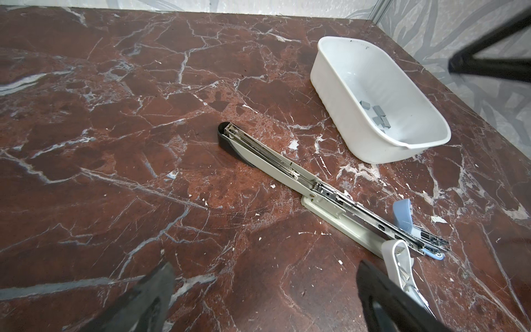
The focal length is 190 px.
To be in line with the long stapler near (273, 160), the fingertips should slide 0.5 inches to the right.
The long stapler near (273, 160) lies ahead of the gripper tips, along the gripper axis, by 6.0 inches.
